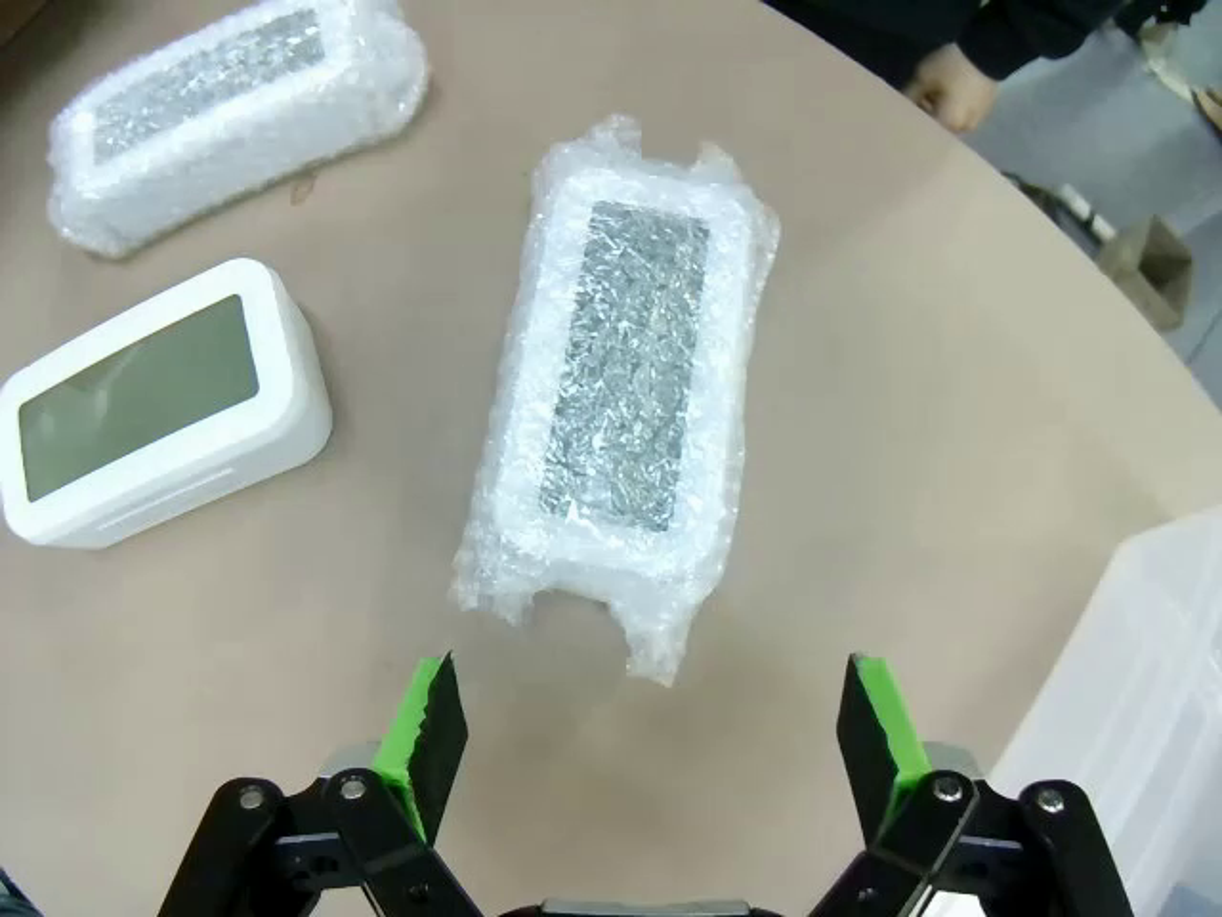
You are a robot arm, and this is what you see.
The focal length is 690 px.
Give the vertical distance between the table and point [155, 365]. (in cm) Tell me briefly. Its height is 4.5 cm.
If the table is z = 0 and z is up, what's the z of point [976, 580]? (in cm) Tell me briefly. It's 0.0 cm up.
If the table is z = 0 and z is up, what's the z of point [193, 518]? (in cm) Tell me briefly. Its height is 0.0 cm.
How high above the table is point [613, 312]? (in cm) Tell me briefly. Its height is 5.0 cm.
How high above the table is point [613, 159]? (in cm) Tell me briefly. Its height is 4.8 cm.
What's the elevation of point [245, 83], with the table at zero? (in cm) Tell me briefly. It's 5.0 cm up.
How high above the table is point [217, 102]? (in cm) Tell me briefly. It's 4.9 cm up.
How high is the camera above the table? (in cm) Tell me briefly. It's 25.5 cm up.
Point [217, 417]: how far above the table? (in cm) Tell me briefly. It's 4.5 cm up.
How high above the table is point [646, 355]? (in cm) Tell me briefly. It's 5.0 cm up.
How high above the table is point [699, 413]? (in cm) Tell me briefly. Its height is 5.1 cm.
